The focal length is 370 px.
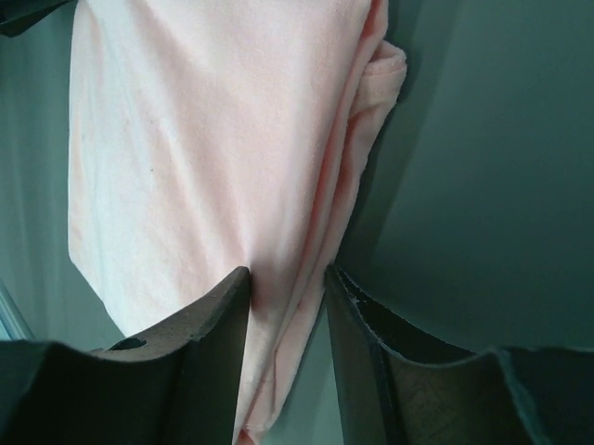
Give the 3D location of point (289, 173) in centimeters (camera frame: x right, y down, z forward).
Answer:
(-0.3, -1.7, 12.1)

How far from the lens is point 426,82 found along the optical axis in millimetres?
115

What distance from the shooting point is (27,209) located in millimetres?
454

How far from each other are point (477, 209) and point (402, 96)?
0.145ft

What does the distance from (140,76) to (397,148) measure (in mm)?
117

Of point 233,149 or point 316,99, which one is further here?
point 233,149

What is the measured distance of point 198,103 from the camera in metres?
0.144

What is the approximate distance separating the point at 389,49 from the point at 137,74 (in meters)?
0.112

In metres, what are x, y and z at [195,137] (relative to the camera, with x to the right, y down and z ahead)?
(-0.041, -0.036, 0.147)

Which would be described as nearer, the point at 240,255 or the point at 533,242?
the point at 533,242

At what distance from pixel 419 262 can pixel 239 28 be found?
10.1cm

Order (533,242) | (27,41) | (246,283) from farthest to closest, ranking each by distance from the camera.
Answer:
1. (27,41)
2. (246,283)
3. (533,242)

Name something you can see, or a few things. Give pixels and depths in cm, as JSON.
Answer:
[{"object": "pink t-shirt", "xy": [204, 139], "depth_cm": 14.5}]

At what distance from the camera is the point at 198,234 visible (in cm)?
15.9

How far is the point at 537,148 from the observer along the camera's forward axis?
0.323 feet

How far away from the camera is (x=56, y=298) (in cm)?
43.8

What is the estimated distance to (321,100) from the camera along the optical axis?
108 mm

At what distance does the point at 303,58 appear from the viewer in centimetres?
10.8
